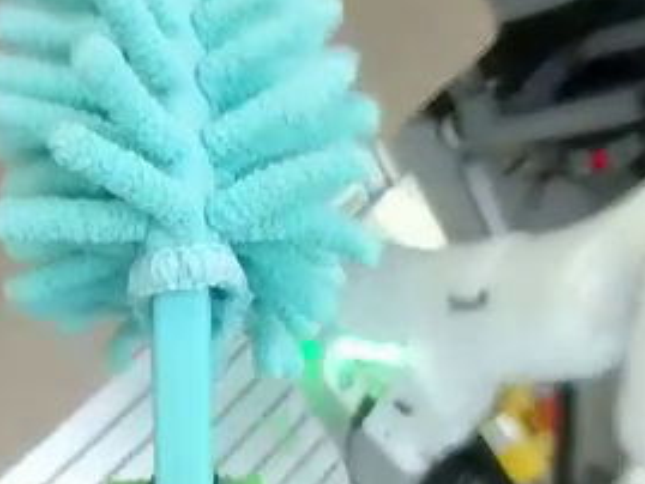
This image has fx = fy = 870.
In this picture, how far from the camera is pixel (x=555, y=156)? Answer: approximately 2.433 metres
What is the distance between the camera and the duster at (x=171, y=41)? Answer: approximately 0.139 metres
From the camera, how far is pixel (x=622, y=468)? Answer: approximately 0.930 metres
How much distance lies between pixel (x=555, y=156) and the duster at (x=171, y=41), point to point? Answer: approximately 2.406 metres
What's the range from the camera to pixel (x=399, y=389)? Answer: approximately 0.746 metres
